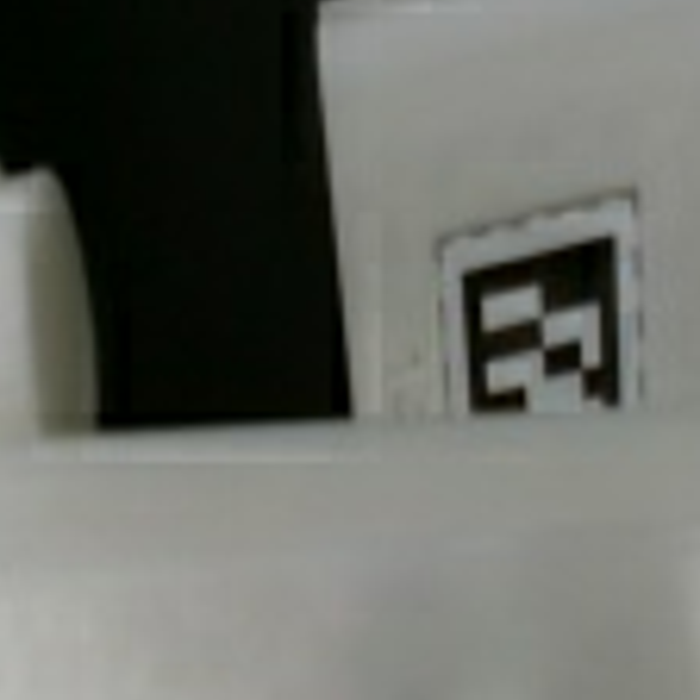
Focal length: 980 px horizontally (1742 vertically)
Q1. How far into the scene is point (x=159, y=184), counting from the camera in cm?
A1. Seen from the camera, point (x=159, y=184) lies at a depth of 13.5 cm.

Q2. What is the distance between the camera and point (x=346, y=109) in cm?
A2. Point (x=346, y=109) sits 12.1 cm from the camera.

Q3. Point (x=71, y=140) is how far from the camera in cm?
A3. The camera is separated from point (x=71, y=140) by 13.4 cm.

Q4. What's the depth of point (x=484, y=40) in this frame in cm?
A4. The camera is separated from point (x=484, y=40) by 12.0 cm.

